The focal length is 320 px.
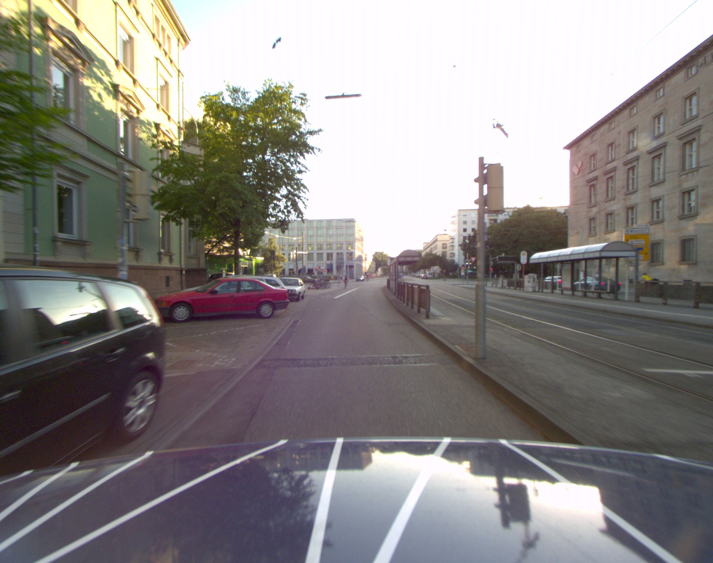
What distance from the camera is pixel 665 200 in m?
31.7

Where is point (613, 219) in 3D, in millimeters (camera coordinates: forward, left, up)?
(39691, -30538, 7386)

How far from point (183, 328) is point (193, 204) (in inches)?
268

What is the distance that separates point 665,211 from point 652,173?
4.41 m

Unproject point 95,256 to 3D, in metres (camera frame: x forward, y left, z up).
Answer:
(11.40, 9.87, 0.96)

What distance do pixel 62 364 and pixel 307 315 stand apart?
10.8 m

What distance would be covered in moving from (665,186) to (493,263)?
43344 mm

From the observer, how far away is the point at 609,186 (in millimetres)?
39766

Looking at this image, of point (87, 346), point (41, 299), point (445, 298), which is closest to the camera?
point (41, 299)

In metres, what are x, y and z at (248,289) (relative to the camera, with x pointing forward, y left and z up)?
(10.69, 3.76, -0.27)

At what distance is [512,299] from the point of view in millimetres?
21465

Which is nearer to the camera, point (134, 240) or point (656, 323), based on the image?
point (656, 323)

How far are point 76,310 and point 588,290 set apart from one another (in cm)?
2424

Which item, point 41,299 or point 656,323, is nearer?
point 41,299

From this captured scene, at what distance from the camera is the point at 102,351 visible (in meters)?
2.50

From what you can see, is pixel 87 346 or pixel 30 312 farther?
pixel 87 346

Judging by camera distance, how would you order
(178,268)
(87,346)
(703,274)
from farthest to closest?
(703,274)
(178,268)
(87,346)

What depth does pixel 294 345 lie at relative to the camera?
7.58 meters

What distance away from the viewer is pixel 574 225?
47.2 meters

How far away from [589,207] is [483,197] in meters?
48.4

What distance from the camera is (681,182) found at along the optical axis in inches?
1177

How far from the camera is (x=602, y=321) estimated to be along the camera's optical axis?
1164 centimetres

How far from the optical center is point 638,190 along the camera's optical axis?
3499 cm
